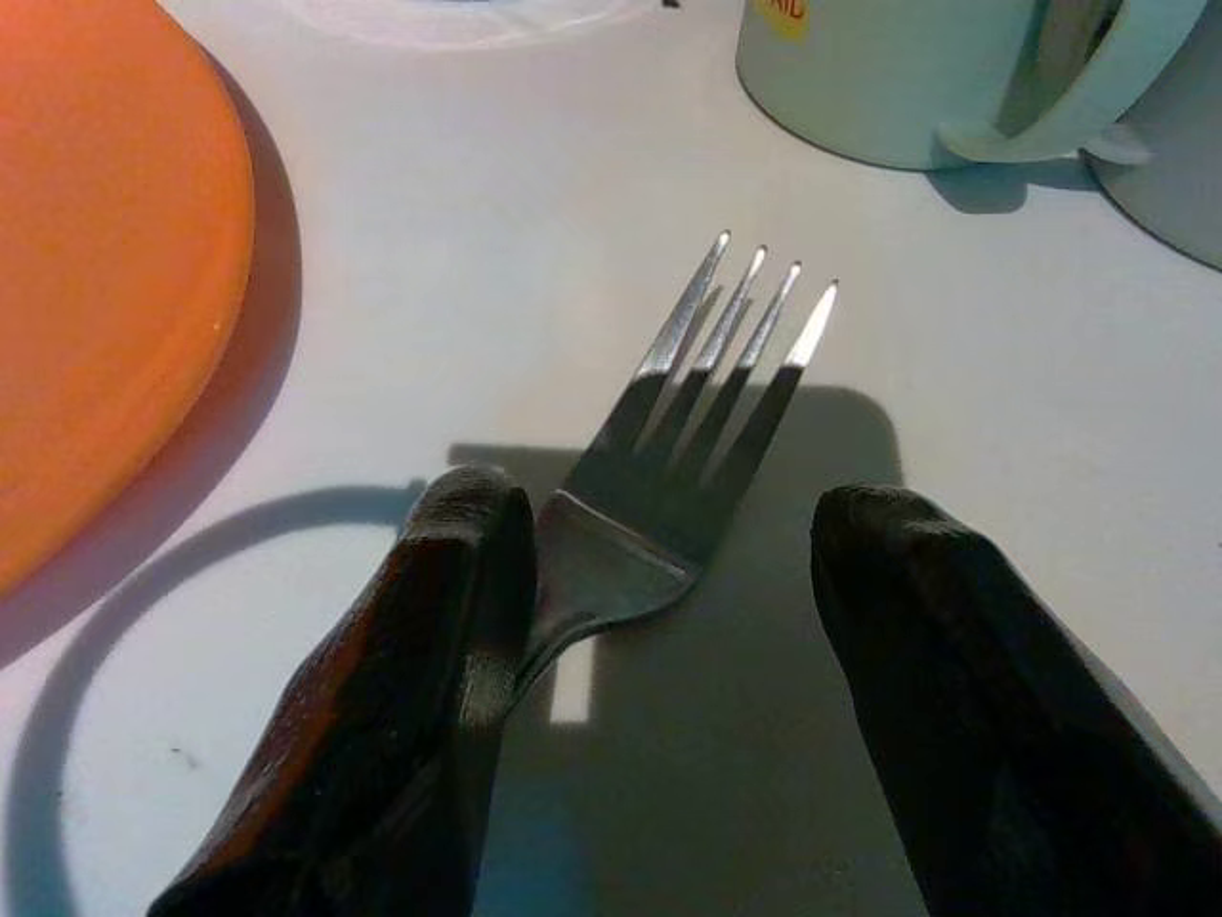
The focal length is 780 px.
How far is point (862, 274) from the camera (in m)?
0.155
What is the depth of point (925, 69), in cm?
15.4
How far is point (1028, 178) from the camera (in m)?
0.177
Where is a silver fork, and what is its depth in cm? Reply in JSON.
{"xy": [631, 530], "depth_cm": 11.8}
